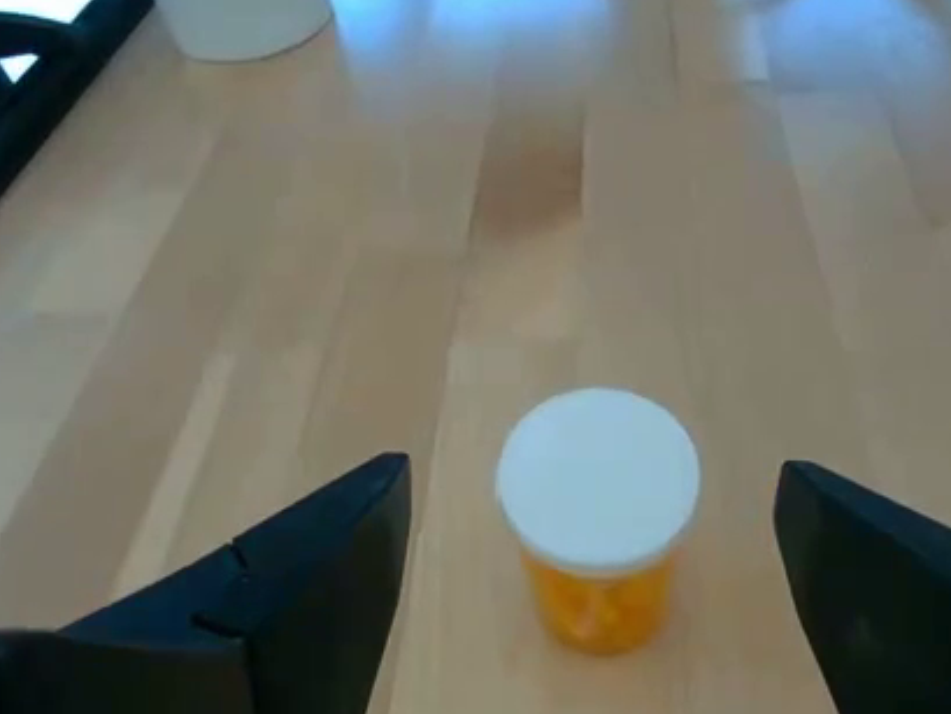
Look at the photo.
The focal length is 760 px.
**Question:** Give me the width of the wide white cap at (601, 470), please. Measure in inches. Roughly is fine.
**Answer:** 2 in

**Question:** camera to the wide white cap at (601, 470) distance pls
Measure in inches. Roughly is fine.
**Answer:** 7 in

